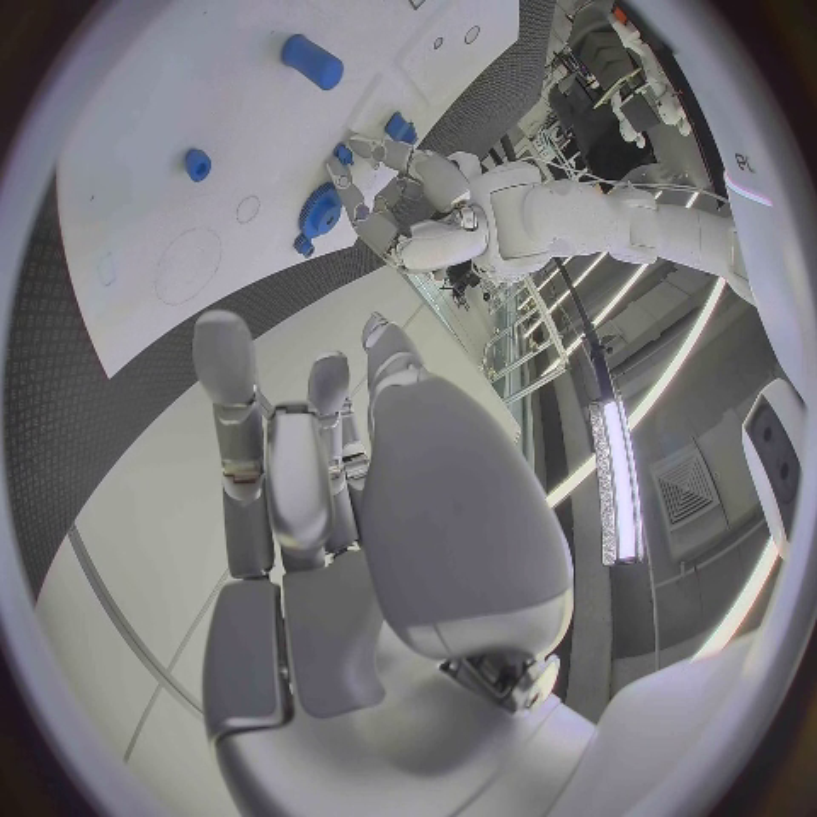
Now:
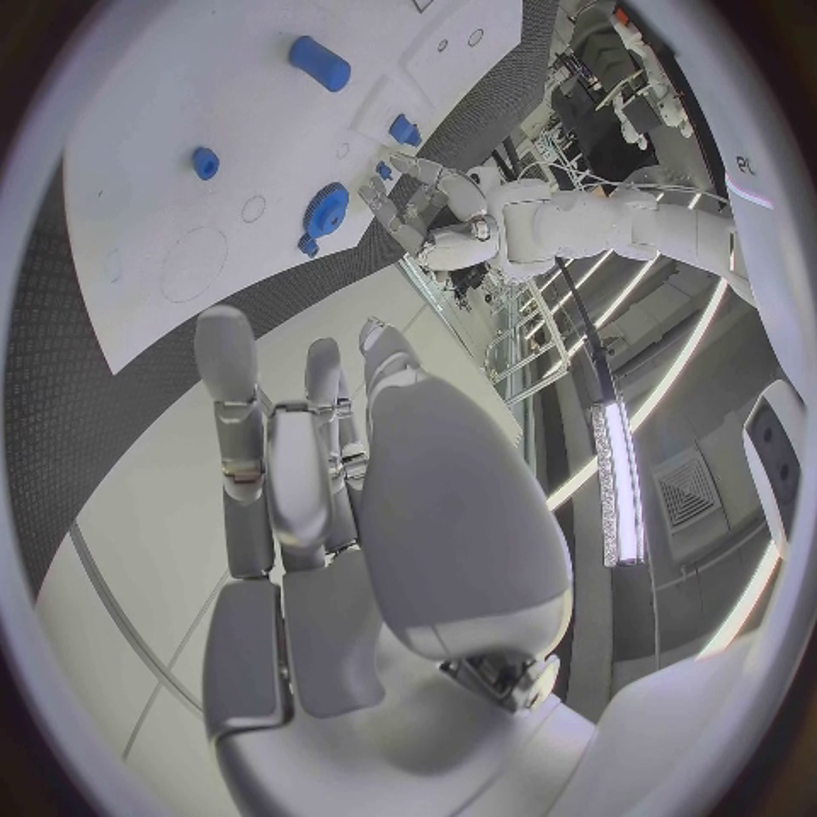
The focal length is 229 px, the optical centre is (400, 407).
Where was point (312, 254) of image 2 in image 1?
[307, 254]
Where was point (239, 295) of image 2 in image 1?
[234, 296]
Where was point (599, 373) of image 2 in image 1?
[598, 371]
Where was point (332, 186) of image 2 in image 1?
[327, 185]
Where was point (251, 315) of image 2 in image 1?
[247, 317]
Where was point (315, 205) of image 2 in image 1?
[310, 204]
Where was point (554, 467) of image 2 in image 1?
[552, 465]
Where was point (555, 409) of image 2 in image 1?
[553, 407]
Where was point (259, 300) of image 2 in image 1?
[255, 301]
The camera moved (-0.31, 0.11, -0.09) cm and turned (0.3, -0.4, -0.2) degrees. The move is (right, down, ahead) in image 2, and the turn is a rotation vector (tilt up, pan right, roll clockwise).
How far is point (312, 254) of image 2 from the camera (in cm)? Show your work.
In image 1: (307, 254)
Lens distortion: too large to triangulate
Depth ≈ 25.7 cm
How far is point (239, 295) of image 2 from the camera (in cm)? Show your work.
In image 1: (234, 296)
Lens distortion: too large to triangulate
Depth ≈ 21.9 cm
